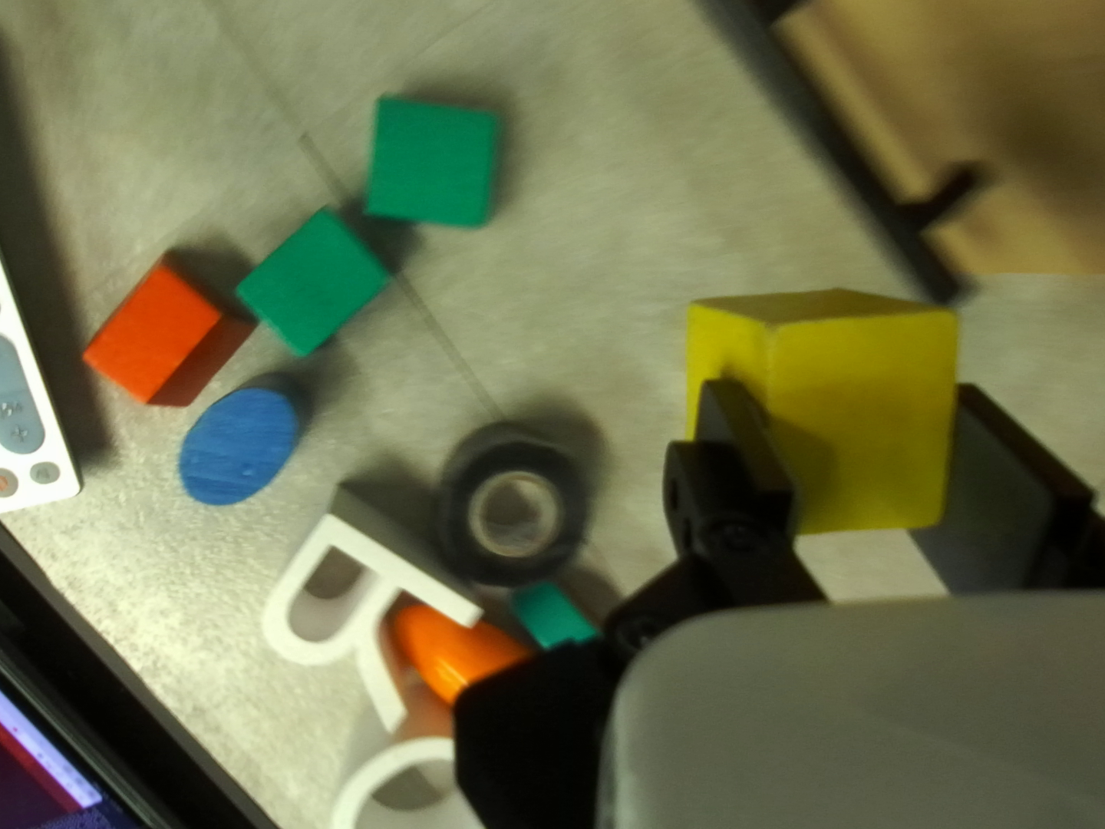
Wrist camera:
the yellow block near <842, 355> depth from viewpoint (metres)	0.140
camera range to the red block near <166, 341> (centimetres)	27.1
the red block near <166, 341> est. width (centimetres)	4.0
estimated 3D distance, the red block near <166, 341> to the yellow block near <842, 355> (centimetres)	21.3
